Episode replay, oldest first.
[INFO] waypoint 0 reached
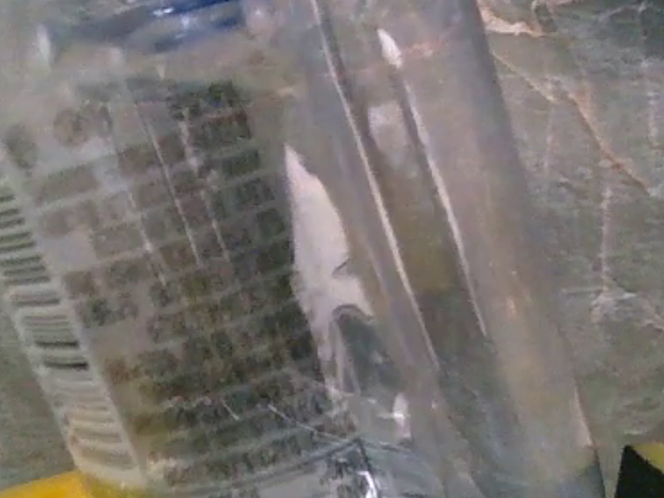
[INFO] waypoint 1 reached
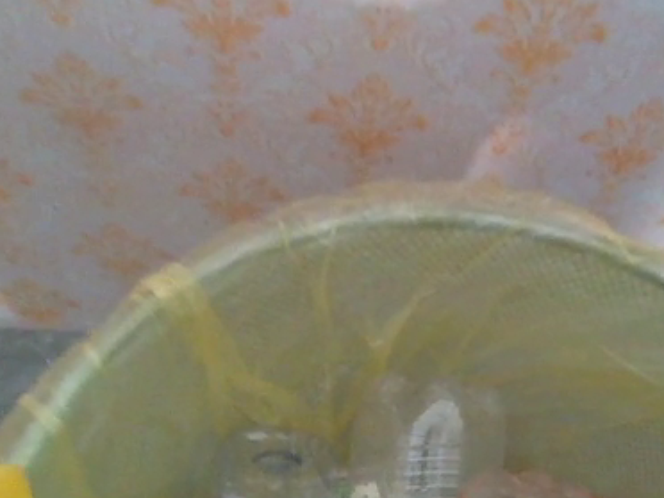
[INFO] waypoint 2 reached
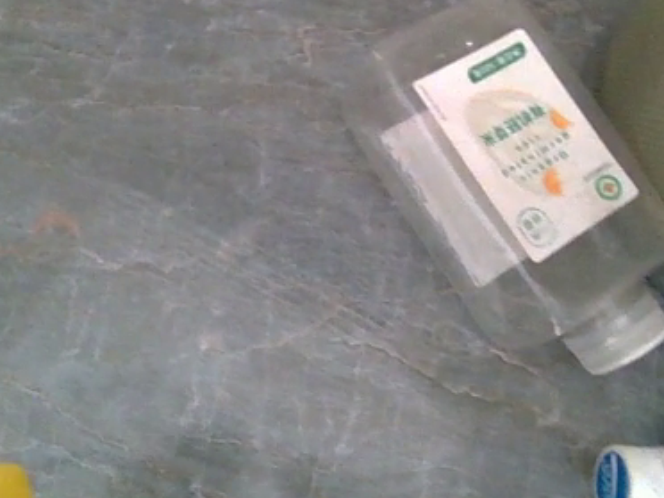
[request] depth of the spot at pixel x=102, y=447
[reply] About 272 millimeters.
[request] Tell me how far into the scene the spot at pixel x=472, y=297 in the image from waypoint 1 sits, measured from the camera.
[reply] About 265 millimeters.
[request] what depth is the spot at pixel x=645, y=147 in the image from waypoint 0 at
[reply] About 113 millimeters.
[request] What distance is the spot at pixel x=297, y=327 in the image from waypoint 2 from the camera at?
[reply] About 297 millimeters.
